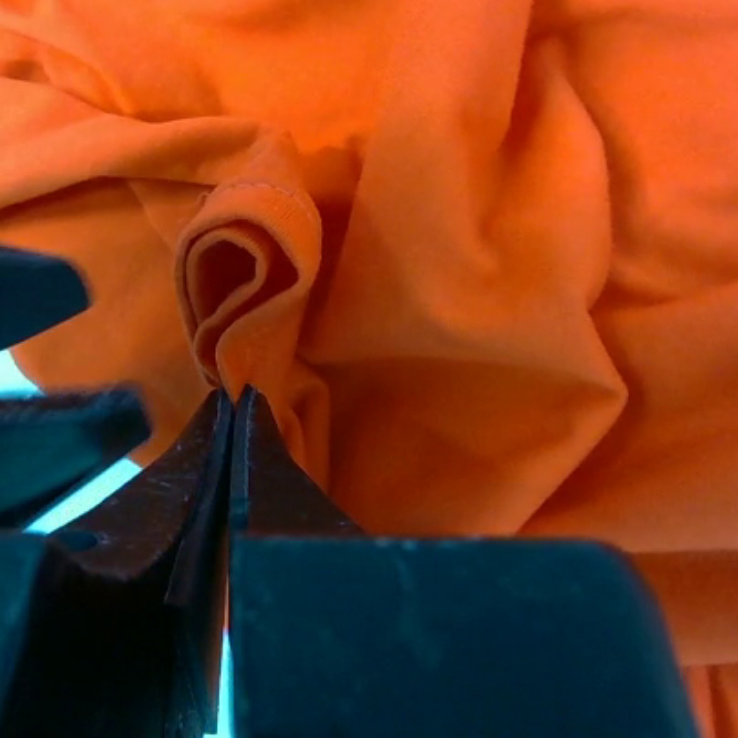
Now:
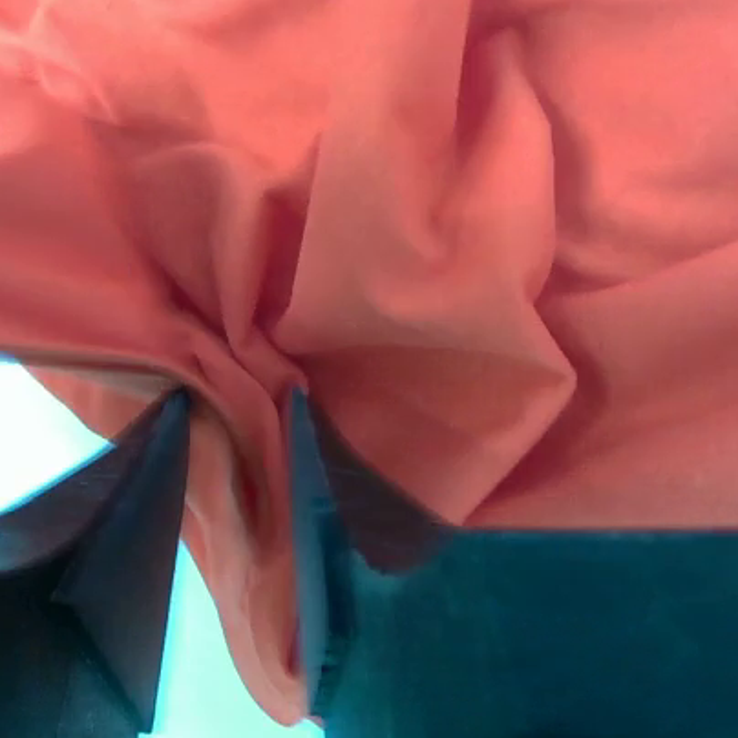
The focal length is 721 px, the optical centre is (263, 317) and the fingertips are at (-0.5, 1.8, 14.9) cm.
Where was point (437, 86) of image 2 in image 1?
[495, 94]
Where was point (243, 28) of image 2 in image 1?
[269, 23]
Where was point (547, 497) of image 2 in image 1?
[594, 516]
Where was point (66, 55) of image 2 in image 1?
[75, 42]
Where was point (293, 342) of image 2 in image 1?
[321, 350]
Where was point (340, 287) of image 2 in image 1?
[390, 295]
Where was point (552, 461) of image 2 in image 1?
[596, 480]
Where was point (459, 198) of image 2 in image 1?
[511, 208]
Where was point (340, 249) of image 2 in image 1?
[390, 255]
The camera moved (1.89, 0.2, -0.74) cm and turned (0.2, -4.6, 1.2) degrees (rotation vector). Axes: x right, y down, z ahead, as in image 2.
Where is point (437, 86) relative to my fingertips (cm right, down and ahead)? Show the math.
Same point in image 1: (495, 94)
Lens distortion: small
With the camera's turn undone = (495, 94) rotated by (-0.2, 4.6, -1.2) degrees = (556, 85)
Parallax in x = 556 - 437 = 119 px
Pixels from centre = 556 - 263 = 293 px
Depth = (focal length × move right - pixels from centre × move ahead) / parallax = (721 × 1.89 - 293 × (-0.74)) / 119 = (1362.69 - (-216.82)) / 119 = 1579.51 / 119 = 13.3 cm
Right of the camera = (x - centre x) × depth / focal length = (437 - 263) × 13.3 / 721 = 3.2 cm
Down from the camera = (y - centre y) × depth / focal length = (86 - 317) × 13.3 / 721 = -4.3 cm
Offset = (right, down, depth) - fingertips = (3.2, -4.3, 13.3) - (-0.5, 1.8, 14.9) = (3.7, -6.1, -1.6) cm
Between the fingers? no
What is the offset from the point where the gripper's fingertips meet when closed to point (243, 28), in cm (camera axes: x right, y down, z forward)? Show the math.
Same point in image 1: (269, 23)
Lens distortion: small
With the camera's turn undone = (269, 23) rotated by (-0.2, 4.6, -1.2) degrees = (321, 24)
Parallax in x = 321 - 243 = 78 px
Pixels from centre = 321 - 263 = 58 px
Depth = (focal length × move right - pixels from centre × move ahead) / parallax = (721 × 1.89 - 58 × (-0.74)) / 78 = (1362.69 - (-42.92)) / 78 = 1405.61 / 78 = 18.0 cm
Right of the camera = (x - centre x) × depth / focal length = (243 - 263) × 18.0 / 721 = -0.5 cm
Down from the camera = (y - centre y) × depth / focal length = (28 - 317) × 18.0 / 721 = -7.2 cm
Offset = (right, down, depth) - fingertips = (-0.5, -7.2, 18.0) - (-0.5, 1.8, 14.9) = (0.0, -9.0, 3.1) cm
Between the fingers? no
